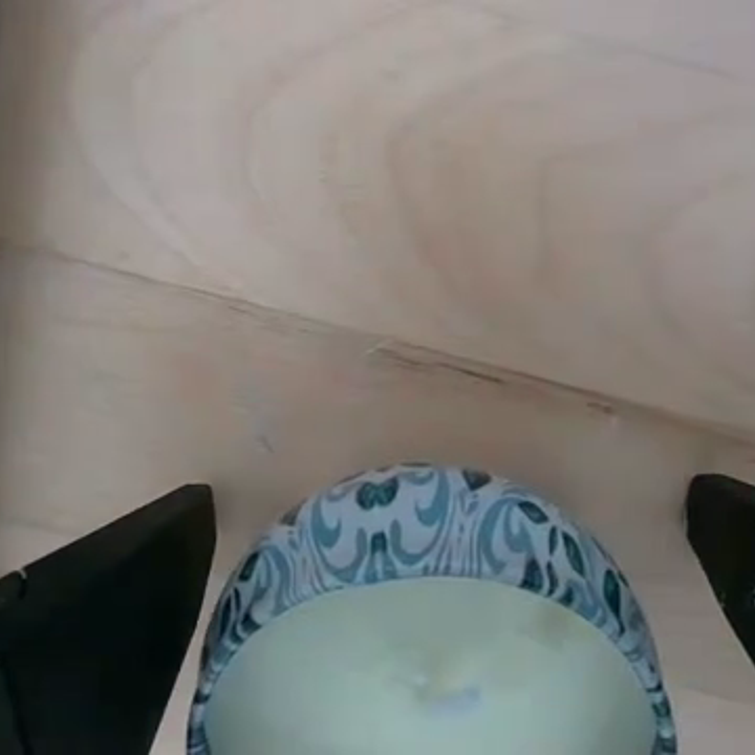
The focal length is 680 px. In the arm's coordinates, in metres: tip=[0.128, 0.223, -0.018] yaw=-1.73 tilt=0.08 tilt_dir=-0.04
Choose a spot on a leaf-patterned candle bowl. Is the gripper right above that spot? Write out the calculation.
Leaf-patterned candle bowl: at (416, 523)
Going straight down, the gripper lands at: (449, 502)
Error right in the picture ≈ -0.007 m
Error up in the picture ≈ 0.011 m (measured parallel to the ground, though from here the point appears below the landing spot)
Picture right, in the arm's axes = (cos(yaw), sin(yaw)) = (cos(-1.73), sin(-1.73)) = (-0.159, -0.987)
Picture up, in the arm's axes = (-sin(yaw), cos(yaw)) = (0.987, -0.159)
Move = error right × picture right + error up × picture up = -0.007 × (-0.159, -0.987) + 0.011 × (0.987, -0.159) = (0.012, 0.005) m
New position = tip + move = (0.128, 0.223) + (0.012, 0.005) = (0.140, 0.228) m
Length of the move = √(0.012² + 0.005²) = 0.013 m
Lined up (within 0.02 m)? 0.013 < 0.02, so yes
